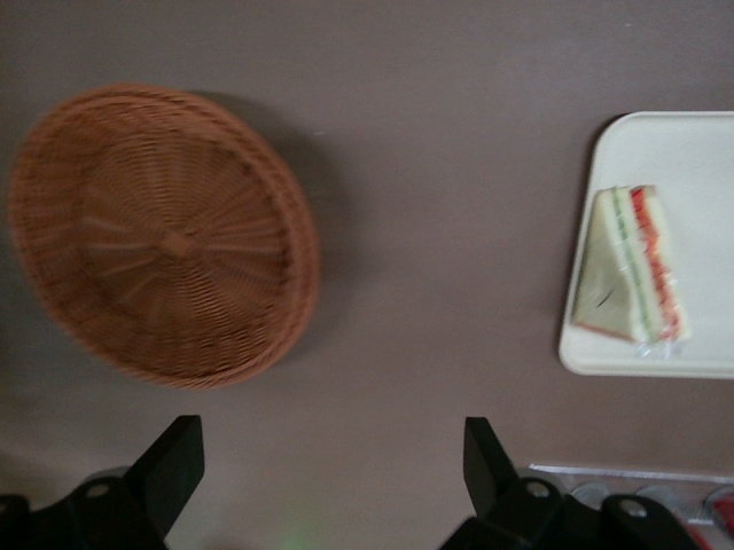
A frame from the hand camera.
Distance of the round reddish-brown wicker basket at <161, 235> from the lens? Reply in plain English. If it isn't there, say 'null'.

The round reddish-brown wicker basket at <161, 235> lies at roughly 44.5 centimeters from the camera.

